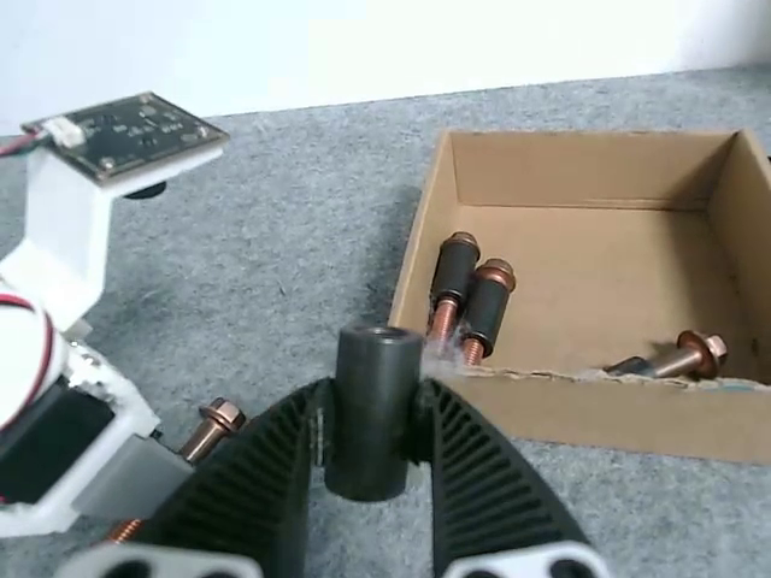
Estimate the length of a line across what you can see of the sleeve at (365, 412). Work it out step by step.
True size ≈ 1.7 cm
Endpoints: (333, 409), (409, 418)
Size in the image = √((409 − 333)² + (418 − 409)²) = 77 px
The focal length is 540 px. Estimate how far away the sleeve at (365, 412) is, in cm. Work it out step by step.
Distance from the camera = focal length × true size / size in the image = 540 × 1.7 / 77 = 11.9 cm
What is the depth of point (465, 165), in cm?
30.1
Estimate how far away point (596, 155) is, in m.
0.284
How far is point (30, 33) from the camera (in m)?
0.400
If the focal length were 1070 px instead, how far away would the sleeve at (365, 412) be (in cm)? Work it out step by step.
Distance from the camera = focal length × true size / size in the image = 1070 × 1.7 / 77 = 23.6 cm
